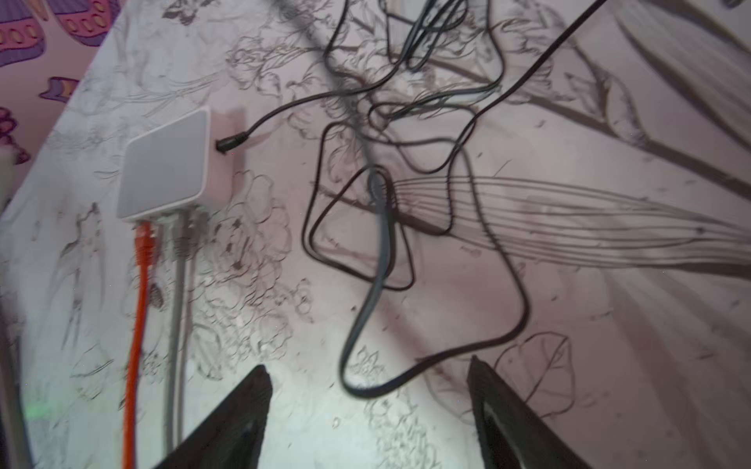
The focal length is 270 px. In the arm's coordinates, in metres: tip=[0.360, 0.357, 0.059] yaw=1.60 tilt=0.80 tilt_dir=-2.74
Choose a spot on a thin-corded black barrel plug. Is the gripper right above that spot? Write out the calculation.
Thin-corded black barrel plug: at (230, 143)
Spot straight below the gripper: (396, 357)
Offset right in the picture ≈ -0.114 m
Offset up in the picture ≈ 0.130 m
Picture right, in the arm's axes = (cos(yaw), sin(yaw)) = (cos(1.60), sin(1.60)) = (-0.029, 1.000)
Picture up, in the arm's axes = (-sin(yaw), cos(yaw)) = (-1.000, -0.029)
Move = offset right × picture right + offset up × picture up = -0.114 × (-0.029, 1.000) + 0.130 × (-1.000, -0.029) = (-0.127, -0.118) m
Target = tip + move = (0.360, 0.357) + (-0.127, -0.118) = (0.233, 0.239) m
Distance to move = √((-0.127)² + (-0.118)²) = 0.173 m
Lined up (within 0.02 m)? 0.173 ≥ 0.02, so no
